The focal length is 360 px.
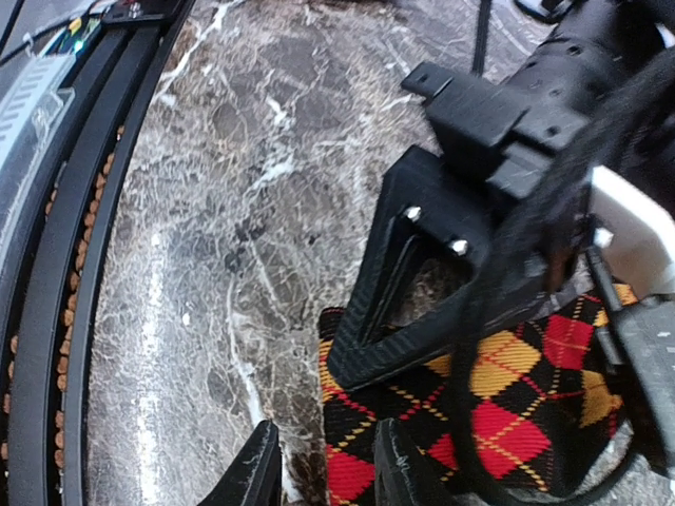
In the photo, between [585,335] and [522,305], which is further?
[585,335]

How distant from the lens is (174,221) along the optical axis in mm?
160

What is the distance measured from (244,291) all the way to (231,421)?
55mm

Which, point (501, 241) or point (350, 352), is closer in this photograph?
point (501, 241)

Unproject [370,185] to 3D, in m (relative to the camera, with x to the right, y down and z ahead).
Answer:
(0.023, -0.037, 0.194)

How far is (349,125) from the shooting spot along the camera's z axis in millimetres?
214

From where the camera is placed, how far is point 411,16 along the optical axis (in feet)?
1.09

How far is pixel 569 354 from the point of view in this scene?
0.507ft

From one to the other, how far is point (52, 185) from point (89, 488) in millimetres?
153

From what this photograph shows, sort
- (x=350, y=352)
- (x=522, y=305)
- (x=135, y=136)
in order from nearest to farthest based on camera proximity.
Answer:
1. (x=522, y=305)
2. (x=350, y=352)
3. (x=135, y=136)

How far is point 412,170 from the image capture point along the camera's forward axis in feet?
0.40

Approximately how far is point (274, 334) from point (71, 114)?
192 millimetres

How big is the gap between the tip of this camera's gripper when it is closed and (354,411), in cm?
2.9

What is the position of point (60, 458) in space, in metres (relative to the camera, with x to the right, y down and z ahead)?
(-0.109, 0.083, 0.103)

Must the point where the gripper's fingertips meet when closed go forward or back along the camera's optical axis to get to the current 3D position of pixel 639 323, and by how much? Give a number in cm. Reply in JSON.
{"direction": "back", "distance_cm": 2.3}

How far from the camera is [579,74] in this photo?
0.311ft

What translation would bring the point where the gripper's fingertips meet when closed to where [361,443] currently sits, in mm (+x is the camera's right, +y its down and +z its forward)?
(11, 14, 20)

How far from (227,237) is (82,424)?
10.4 cm

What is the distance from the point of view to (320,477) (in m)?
0.12

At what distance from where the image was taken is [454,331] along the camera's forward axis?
0.344ft

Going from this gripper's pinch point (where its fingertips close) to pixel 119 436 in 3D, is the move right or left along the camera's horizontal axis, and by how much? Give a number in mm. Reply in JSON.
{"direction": "left", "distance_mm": 80}

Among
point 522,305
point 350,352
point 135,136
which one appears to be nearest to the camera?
point 522,305

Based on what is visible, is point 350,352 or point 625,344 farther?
point 350,352

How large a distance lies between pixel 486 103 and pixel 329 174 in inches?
4.50

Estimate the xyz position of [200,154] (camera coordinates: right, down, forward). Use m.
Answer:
(-0.069, -0.054, 0.183)

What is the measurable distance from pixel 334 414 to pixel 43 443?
4.73 inches

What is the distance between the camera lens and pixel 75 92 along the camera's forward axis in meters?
0.19
